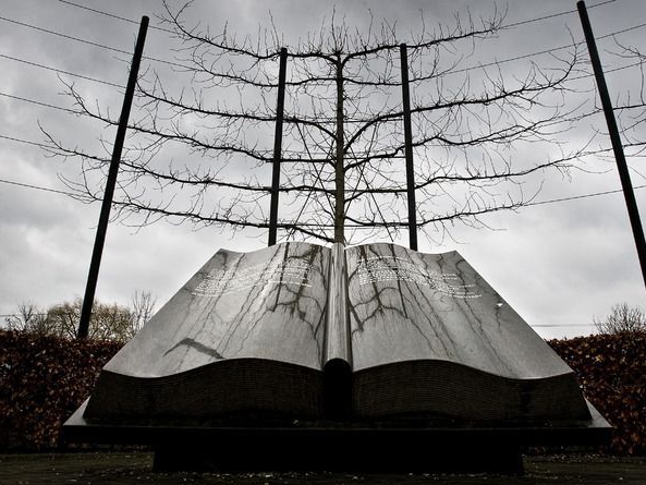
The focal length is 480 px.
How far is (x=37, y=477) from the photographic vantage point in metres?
2.77

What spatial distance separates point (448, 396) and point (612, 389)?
4.91 m

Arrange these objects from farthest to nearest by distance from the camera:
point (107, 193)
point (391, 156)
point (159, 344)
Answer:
point (391, 156), point (107, 193), point (159, 344)

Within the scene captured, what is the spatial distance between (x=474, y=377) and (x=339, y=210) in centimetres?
725

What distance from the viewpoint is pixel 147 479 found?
2400 mm

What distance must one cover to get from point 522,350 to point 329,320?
102cm

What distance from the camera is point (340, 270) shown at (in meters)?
3.21

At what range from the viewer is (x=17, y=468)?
11.8ft

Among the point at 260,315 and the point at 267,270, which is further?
the point at 267,270

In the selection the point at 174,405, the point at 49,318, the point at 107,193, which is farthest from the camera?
the point at 49,318

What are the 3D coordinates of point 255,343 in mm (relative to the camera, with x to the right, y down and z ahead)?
(-312, 470, 2214)

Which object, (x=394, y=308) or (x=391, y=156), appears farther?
(x=391, y=156)

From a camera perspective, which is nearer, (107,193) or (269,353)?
(269,353)

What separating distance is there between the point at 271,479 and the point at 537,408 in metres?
1.27

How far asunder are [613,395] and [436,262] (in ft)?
13.0

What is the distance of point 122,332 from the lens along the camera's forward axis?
36.0 m

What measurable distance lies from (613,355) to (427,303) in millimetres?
4419

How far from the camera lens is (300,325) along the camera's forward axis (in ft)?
8.09

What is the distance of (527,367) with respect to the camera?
2317mm

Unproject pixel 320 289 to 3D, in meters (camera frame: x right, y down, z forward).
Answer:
(-0.01, 0.29, 2.94)

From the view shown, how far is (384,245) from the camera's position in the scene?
11.2 feet

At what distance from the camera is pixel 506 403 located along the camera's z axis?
6.86ft

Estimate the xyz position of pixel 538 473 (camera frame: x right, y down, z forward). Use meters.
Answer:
(1.39, 1.49, 3.06)
